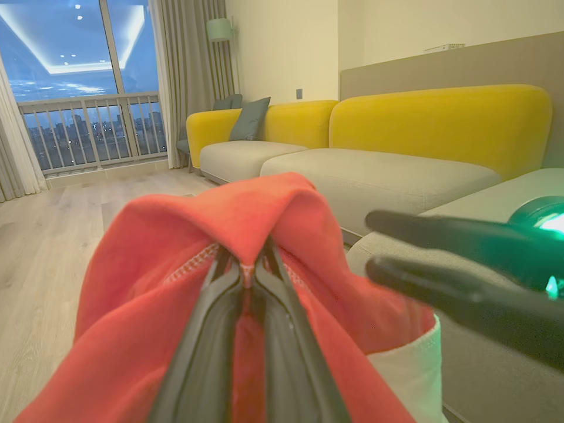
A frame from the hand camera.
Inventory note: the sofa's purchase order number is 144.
<question>What is the depth value of the spot at pixel <163, 86> (metres)? Roughly is fine. Just the number.</question>
<answer>3.5</answer>
<question>Along the viewing direction, how far away is the spot at pixel <208, 146> (metres)? Roughly is fine. Just the number.</question>
<answer>2.8</answer>
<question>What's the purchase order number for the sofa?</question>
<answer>The sofa's purchase order number is 144.</answer>
<question>Camera-to-spot at pixel <33, 190> range (metres)? Roughly is fine. Just the number.</question>
<answer>2.9</answer>
<question>Please tell me the depth of the yellow-backed sofa at <440, 117> as seen from the camera. (Unit: metres) Roughly is fine. Just the number.</question>
<answer>1.5</answer>
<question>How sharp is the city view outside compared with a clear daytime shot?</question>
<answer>Dim and hazy, lacks detail</answer>
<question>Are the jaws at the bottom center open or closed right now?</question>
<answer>Closed or nearly closed</answer>
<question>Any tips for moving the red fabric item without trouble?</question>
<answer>Grip a fold firmly, lift slowly, avoid snagging</answer>
